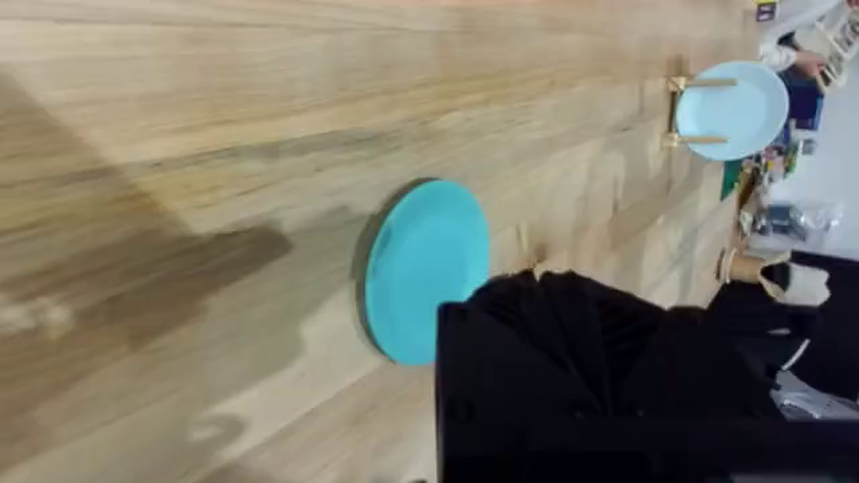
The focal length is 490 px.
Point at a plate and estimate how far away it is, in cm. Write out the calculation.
Pixel: (427, 263)
Endpoints: (375, 341), (471, 195)
Size in the image = sqrt((471 - 375)^2 + (341 - 195)^2) = 175 px
Physical size ≈ 11.0 cm
Depth = focal length * physical size / size in the image = 490 * 11.0 / 175 = 30.8 cm
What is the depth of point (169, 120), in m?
0.18
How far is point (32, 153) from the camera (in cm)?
15.0
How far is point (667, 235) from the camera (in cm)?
72.1
